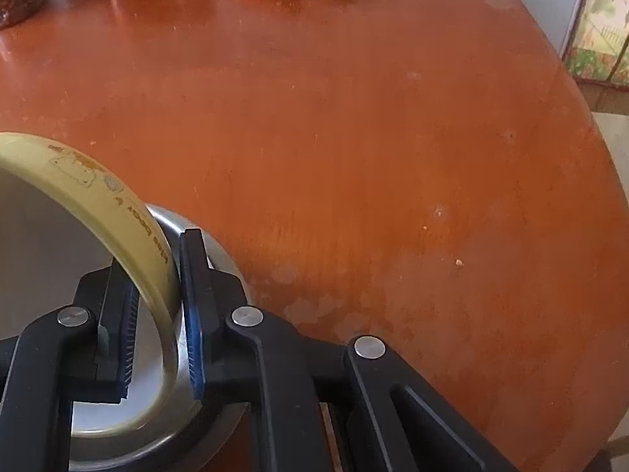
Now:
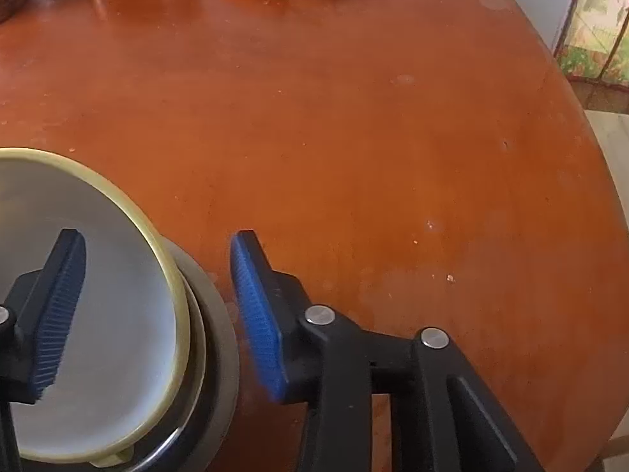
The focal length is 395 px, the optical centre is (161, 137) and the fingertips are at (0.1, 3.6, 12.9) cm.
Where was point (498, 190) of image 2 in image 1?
[503, 180]
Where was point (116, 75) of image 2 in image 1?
[133, 73]
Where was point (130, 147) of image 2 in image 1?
[148, 141]
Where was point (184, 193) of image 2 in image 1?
[202, 185]
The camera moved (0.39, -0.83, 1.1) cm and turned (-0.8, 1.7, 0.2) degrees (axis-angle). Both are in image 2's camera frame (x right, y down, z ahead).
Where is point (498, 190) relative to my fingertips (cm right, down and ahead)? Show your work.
Same point in image 1: (503, 180)
Lens distortion: too large to triangulate
Depth by eye ≈ 18.2 cm
Right of the camera ≈ 21.5 cm
Down from the camera ≈ 3.4 cm
Offset = (right, down, depth) − fingertips = (21.5, 3.4, 18.2) − (0.1, 3.6, 12.9) = (21.4, -0.2, 5.3) cm
Between the fingers? no
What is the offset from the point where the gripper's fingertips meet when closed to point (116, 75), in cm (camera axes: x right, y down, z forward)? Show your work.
Same point in image 1: (133, 73)
Lens distortion: small
Without the rotation = (133, 73) rotated by (0.8, -1.7, -0.2) degrees = (121, 67)
Parallax in y = 67 − 75 = -8 px, too small to triangulate
Depth by eye ≈ 33.3 cm
Right of the camera ≈ -3.8 cm
Down from the camera ≈ -5.4 cm
Offset = (right, down, depth) − fingertips = (-3.8, -5.4, 33.3) − (0.1, 3.6, 12.9) = (-3.9, -9.0, 20.4) cm
Between the fingers? no
